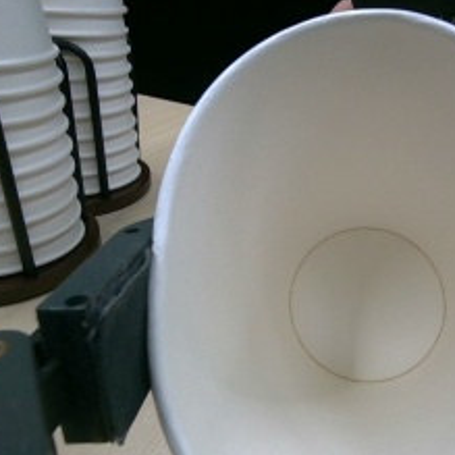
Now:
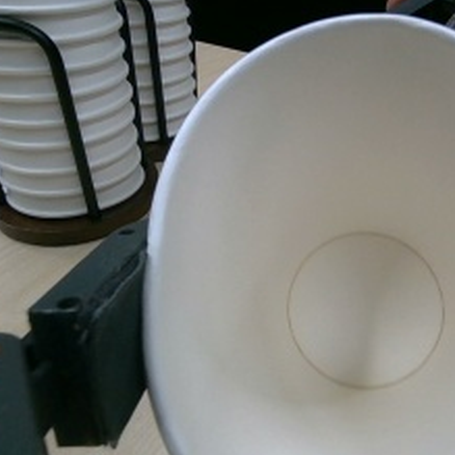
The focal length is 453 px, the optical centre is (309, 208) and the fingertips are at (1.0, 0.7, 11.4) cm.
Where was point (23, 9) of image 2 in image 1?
out of view
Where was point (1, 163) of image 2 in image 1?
out of view
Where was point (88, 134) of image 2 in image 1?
[24, 188]
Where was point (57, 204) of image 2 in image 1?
out of view
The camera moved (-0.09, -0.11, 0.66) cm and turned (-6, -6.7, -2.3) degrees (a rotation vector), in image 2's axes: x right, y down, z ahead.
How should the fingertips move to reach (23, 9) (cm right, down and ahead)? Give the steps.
Same point in image 1: out of view, so can't triangulate
Depth: about 21.1 cm
Right of the camera: about -13.5 cm
Down from the camera: about -9.4 cm
From the fingertips = (right, down, depth) - fingertips = (-13.5, -9.4, 21.1) - (1.0, 0.7, 11.4) = (-14.5, -10.1, 9.7) cm
If I closed now, would that point be between the fingertips? no
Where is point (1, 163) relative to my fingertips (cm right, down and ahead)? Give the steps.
Same point in image 1: out of view, so can't triangulate
Depth: about 26.0 cm
Right of the camera: about -17.9 cm
Down from the camera: about -2.6 cm
From the fingertips = (right, down, depth) - fingertips = (-17.9, -2.6, 26.0) - (1.0, 0.7, 11.4) = (-18.9, -3.3, 14.6) cm
If I closed now, would that point be between the fingertips? no
